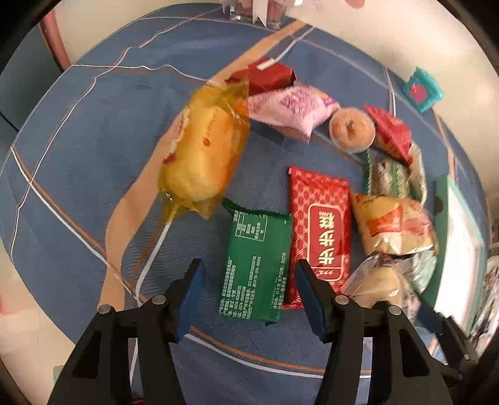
<question>Which direction, left or right in the image, do you nudge the yellow cake to move it nearer the red packet at <320, 227>?</question>
<answer>Right</answer>
<question>Suppose something hits the yellow cake on the side next to the red packet at <320, 227>. Does the yellow cake move right or left in the image?</question>
<answer>Left</answer>
<question>If a banner gradually covered the image from the top down, which of the green packet at <257, 265> or the yellow cake would be hidden first?</question>
<answer>The yellow cake</answer>
<question>Scanning upward from the bottom edge of the image, which of the green packet at <257, 265> or the yellow cake do you hit last?</question>
<answer>The yellow cake</answer>
